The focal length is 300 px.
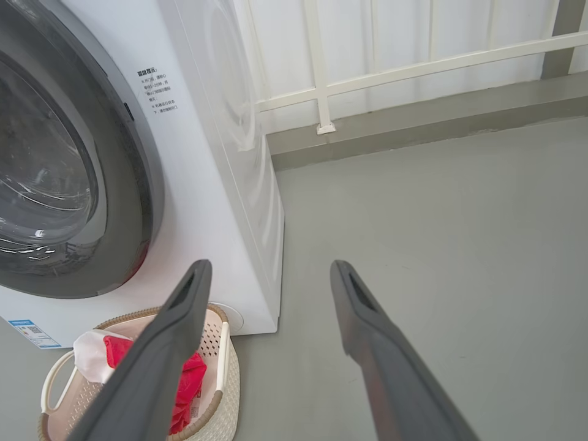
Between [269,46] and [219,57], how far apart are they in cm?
89.5

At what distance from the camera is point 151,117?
14.10 inches

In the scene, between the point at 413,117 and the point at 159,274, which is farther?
the point at 413,117

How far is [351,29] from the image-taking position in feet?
4.100

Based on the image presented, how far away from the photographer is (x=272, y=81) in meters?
1.332

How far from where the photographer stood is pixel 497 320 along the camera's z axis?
1.896 feet

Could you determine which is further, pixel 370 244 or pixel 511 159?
pixel 511 159

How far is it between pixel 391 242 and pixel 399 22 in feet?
3.042

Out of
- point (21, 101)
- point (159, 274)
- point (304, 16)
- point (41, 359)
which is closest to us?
point (21, 101)

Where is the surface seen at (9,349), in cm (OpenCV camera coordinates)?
(-79.4, 35.8, 71.1)

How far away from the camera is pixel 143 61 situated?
12.84 inches

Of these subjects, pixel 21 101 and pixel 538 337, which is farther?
pixel 538 337

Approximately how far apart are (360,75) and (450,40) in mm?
348

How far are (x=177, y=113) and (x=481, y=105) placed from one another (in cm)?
127.8

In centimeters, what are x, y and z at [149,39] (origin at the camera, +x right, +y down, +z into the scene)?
(-15.5, -19.3, 31.5)

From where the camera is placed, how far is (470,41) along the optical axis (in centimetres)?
126.1

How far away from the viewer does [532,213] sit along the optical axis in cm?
81.1

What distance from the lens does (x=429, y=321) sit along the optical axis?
59.7cm

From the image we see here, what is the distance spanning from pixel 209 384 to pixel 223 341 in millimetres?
151

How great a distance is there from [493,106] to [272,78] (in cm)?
86.6

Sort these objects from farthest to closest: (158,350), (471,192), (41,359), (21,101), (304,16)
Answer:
(304,16)
(471,192)
(41,359)
(21,101)
(158,350)

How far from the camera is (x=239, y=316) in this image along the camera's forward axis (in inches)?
22.35

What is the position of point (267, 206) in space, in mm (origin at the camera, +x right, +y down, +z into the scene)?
(-66, -32, 714)
